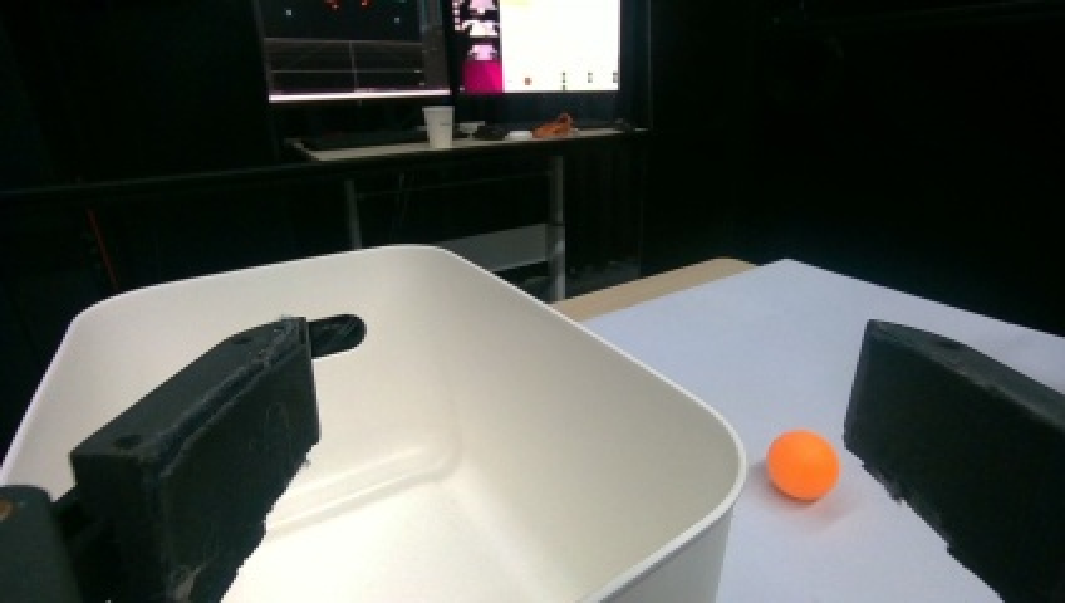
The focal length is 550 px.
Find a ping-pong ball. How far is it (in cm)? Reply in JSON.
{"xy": [800, 458], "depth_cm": 31.9}
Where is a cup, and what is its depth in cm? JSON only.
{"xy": [438, 111], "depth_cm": 141.3}
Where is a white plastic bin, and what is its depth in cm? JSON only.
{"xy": [523, 473], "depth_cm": 29.1}
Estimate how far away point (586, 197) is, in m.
2.605
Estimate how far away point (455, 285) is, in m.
0.315
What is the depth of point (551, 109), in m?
2.115
